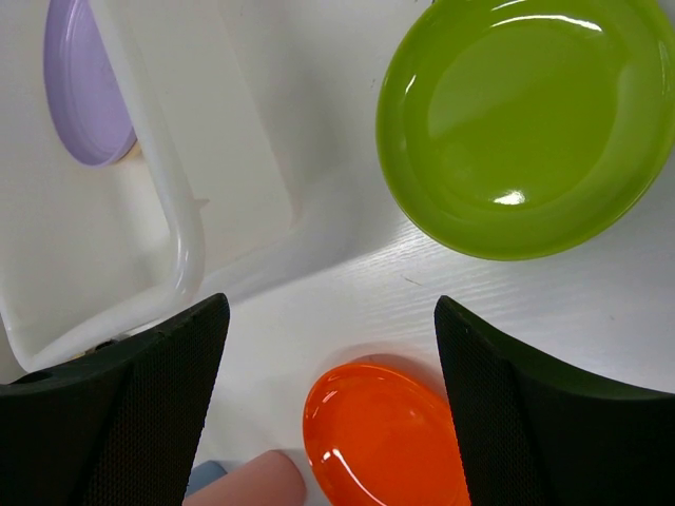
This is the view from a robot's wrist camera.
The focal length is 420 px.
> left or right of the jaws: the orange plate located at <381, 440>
Right.
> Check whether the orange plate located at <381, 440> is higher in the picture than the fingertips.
No.
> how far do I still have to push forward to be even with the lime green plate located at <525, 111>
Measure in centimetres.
11.8 centimetres.
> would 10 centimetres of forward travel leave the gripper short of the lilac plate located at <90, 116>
Yes.
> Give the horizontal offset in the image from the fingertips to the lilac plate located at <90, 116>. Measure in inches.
10.7 inches to the left.
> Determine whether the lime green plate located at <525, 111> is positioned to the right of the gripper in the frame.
Yes.
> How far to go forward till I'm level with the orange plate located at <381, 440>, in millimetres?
9 millimetres.
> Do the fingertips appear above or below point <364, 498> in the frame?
Above.
